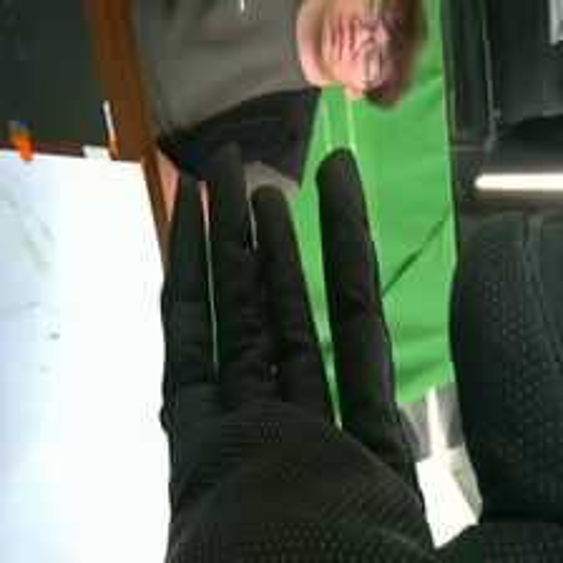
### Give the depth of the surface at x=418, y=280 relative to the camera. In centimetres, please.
The camera is 132.6 centimetres from the surface at x=418, y=280.

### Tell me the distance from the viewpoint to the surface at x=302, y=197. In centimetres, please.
The surface at x=302, y=197 sits about 137.0 centimetres away.

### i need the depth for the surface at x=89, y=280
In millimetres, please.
The surface at x=89, y=280 sits about 270 millimetres away.

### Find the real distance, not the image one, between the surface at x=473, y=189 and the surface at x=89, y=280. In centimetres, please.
roughly 243.8 centimetres

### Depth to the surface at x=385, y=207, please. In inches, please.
51.7 inches from the camera.

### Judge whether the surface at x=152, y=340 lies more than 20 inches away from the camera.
No

